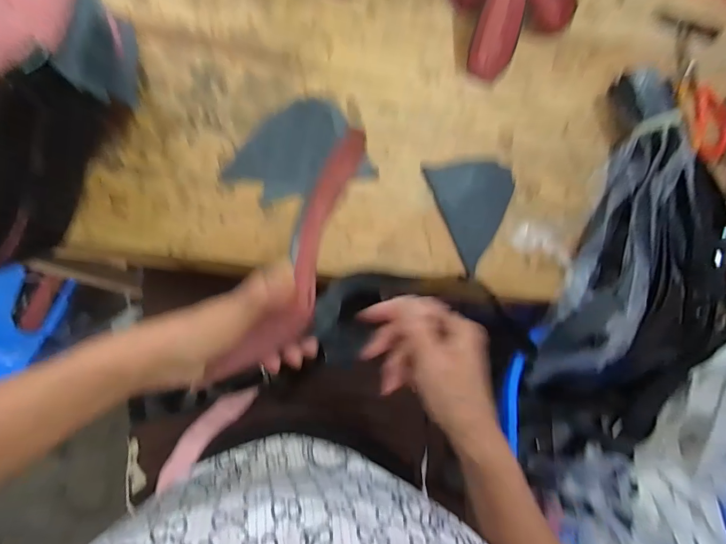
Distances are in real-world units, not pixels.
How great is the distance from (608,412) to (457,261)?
33.7 cm

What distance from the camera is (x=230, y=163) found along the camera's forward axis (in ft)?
1.320

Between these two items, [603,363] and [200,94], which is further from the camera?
[603,363]

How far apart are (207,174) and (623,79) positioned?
0.511m

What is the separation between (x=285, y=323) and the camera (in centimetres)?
27.9

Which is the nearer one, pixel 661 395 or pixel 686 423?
pixel 661 395

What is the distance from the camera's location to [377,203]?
1.409 feet

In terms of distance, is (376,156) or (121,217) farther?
(376,156)

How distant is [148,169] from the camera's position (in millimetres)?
388

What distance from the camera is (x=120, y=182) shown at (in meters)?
0.380

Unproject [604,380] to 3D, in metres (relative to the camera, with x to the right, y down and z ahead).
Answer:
(0.326, 0.148, 0.519)

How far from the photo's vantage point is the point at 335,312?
351 millimetres

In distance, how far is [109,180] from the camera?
37.7 centimetres

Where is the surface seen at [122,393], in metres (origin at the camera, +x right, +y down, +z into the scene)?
(-0.160, 0.080, 0.239)

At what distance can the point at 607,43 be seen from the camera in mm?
530

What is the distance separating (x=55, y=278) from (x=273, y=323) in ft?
2.652

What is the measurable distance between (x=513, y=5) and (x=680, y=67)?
274 millimetres

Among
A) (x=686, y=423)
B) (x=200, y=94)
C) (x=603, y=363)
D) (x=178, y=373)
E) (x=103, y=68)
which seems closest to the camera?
(x=178, y=373)

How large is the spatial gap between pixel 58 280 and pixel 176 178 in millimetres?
634

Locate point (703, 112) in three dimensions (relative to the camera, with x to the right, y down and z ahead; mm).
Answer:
(451, -211, 519)

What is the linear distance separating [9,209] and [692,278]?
0.700 m

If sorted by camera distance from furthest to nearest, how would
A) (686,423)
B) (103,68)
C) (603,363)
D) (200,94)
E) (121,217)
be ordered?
(686,423), (603,363), (200,94), (121,217), (103,68)

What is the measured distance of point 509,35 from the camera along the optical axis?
452 mm
